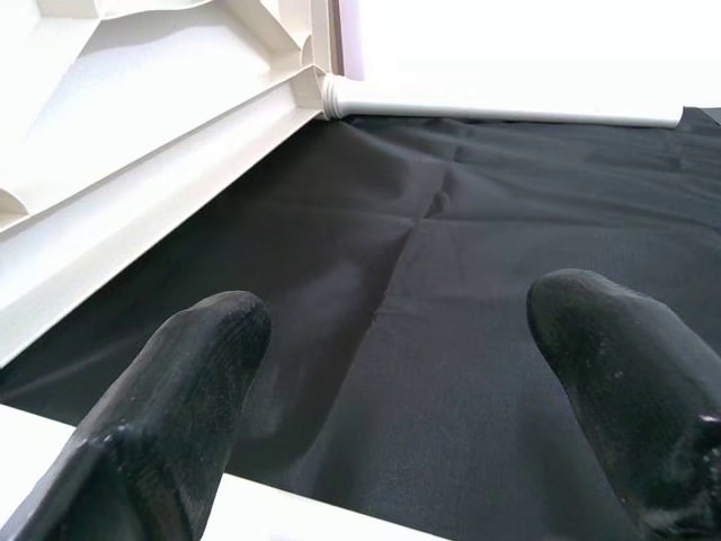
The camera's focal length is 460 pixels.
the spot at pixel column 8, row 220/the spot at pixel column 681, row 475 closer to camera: spot at pixel column 681, row 475
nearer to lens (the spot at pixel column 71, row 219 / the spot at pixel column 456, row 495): spot at pixel column 456, row 495
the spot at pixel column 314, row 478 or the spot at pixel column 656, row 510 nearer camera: spot at pixel column 656, row 510
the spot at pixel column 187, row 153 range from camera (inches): 12.9
